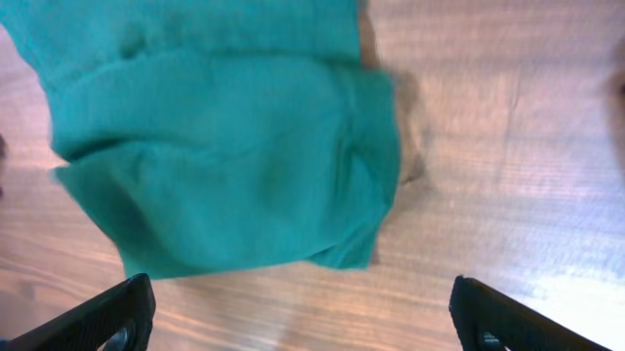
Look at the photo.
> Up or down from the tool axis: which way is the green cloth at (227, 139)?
Move down.
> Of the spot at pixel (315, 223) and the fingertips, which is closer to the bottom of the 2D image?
The fingertips are nearer the bottom of the 2D image than the spot at pixel (315, 223).
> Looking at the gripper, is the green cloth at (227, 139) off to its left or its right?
Left, no doubt.
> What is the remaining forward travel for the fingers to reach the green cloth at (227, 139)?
That'd be 256 mm.
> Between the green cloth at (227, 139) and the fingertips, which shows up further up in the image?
In the image, the green cloth at (227, 139) appears further up.
